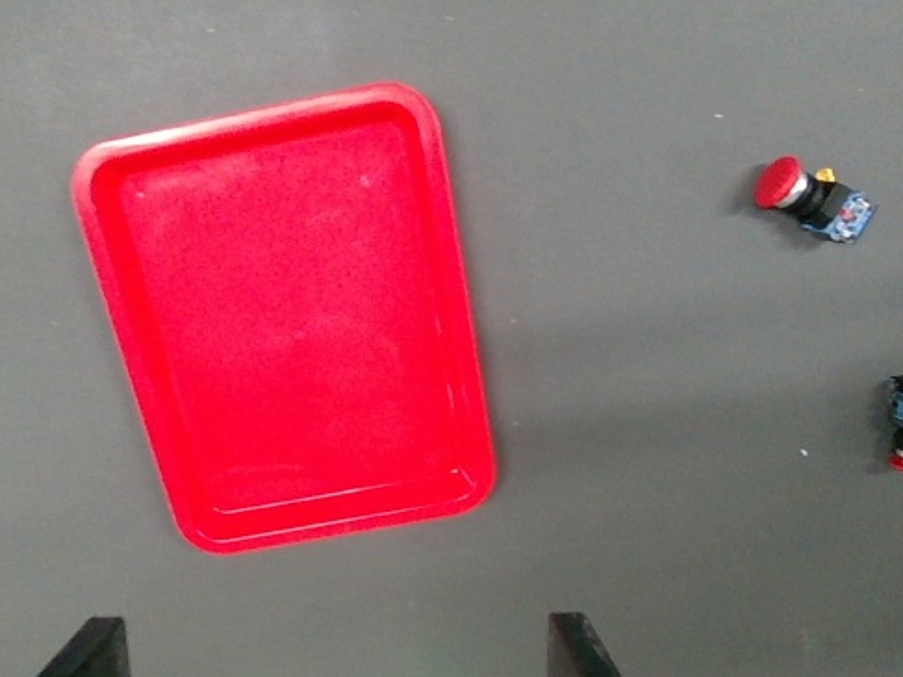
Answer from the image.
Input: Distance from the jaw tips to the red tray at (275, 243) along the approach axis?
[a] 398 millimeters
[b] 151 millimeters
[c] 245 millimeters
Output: a
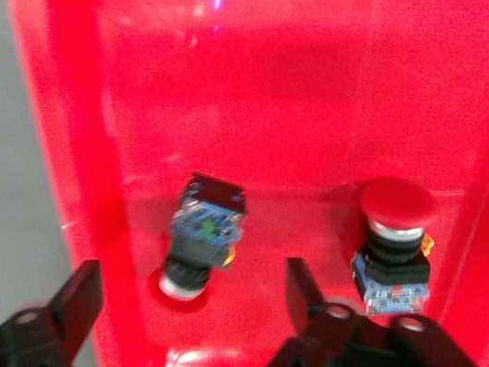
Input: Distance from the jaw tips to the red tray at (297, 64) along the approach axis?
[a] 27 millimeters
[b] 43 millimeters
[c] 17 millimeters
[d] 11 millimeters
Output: a
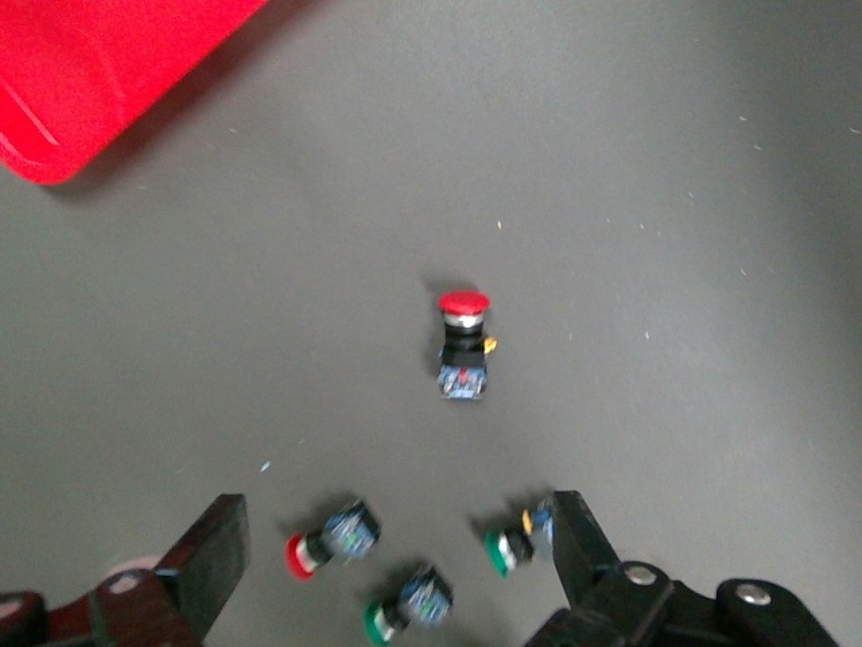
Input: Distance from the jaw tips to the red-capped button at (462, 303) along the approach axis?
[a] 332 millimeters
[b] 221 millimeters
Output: b
